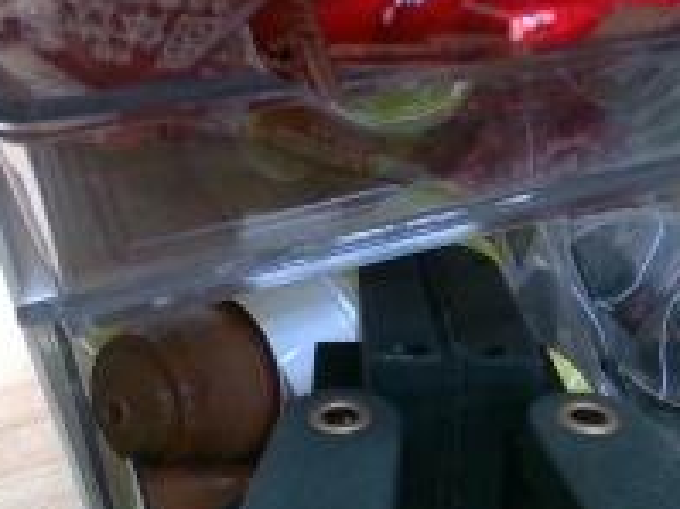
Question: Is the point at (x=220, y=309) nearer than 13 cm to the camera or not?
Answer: No

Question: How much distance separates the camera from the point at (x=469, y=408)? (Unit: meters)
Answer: Approximately 0.086 m

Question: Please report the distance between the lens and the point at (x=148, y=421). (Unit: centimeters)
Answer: Approximately 18.0 cm

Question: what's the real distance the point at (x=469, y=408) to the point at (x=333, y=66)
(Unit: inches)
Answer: Approximately 1.7 in

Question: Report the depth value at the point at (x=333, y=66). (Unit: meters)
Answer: Approximately 0.063 m

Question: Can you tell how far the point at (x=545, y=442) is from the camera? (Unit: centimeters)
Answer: Approximately 7.2 cm

